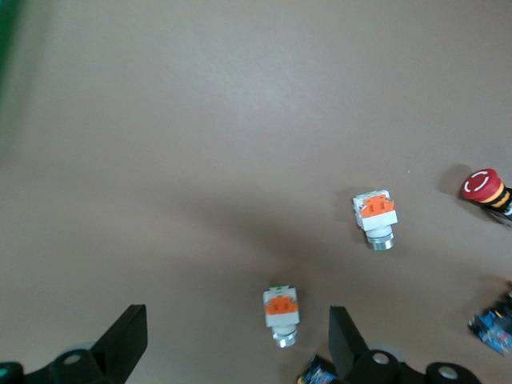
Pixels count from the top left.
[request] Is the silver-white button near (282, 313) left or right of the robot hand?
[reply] right
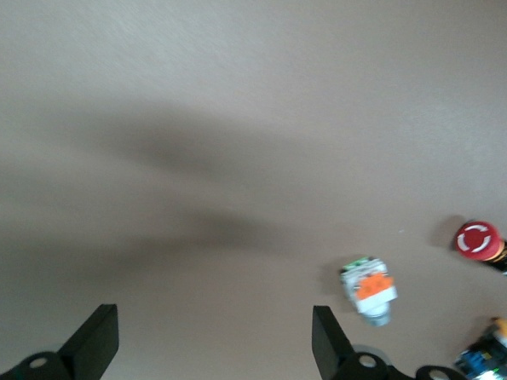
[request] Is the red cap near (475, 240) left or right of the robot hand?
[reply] right
